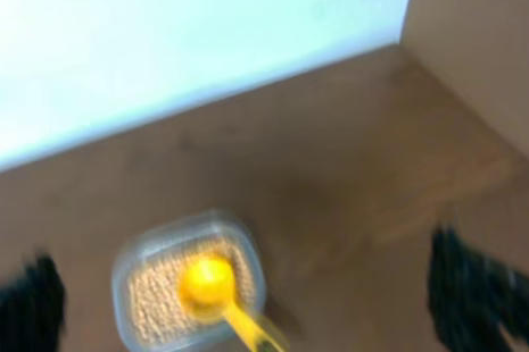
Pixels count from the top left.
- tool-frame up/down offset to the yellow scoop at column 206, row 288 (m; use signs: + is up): -0.238
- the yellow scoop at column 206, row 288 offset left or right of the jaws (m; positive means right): -0.029
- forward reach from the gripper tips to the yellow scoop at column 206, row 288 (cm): 22.8
